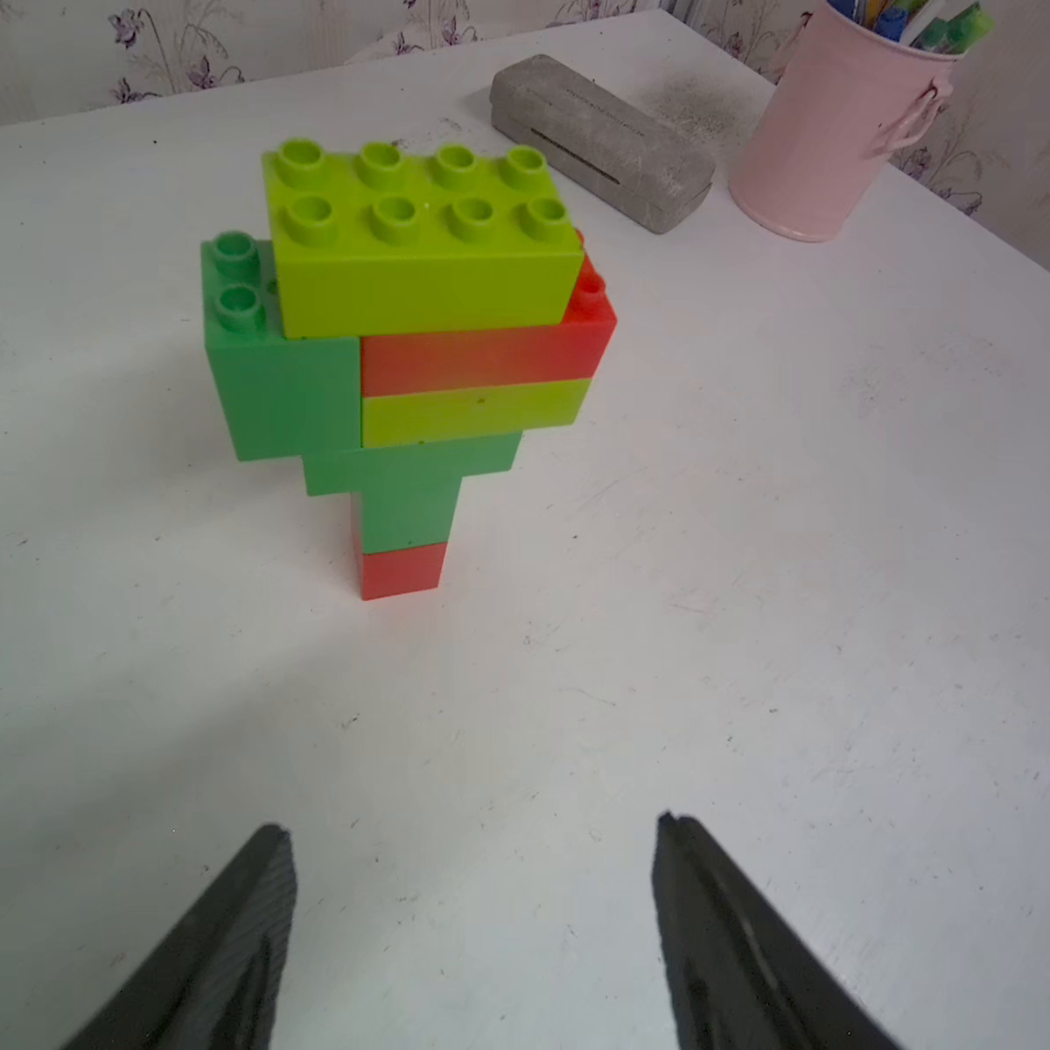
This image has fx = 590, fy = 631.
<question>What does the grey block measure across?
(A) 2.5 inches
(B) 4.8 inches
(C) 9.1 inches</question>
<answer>A</answer>
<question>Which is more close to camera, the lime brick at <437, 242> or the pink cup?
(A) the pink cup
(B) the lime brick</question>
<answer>B</answer>
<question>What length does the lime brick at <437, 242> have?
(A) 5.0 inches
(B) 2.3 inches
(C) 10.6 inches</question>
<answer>B</answer>
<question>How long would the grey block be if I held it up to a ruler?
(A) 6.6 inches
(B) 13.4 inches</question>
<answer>A</answer>
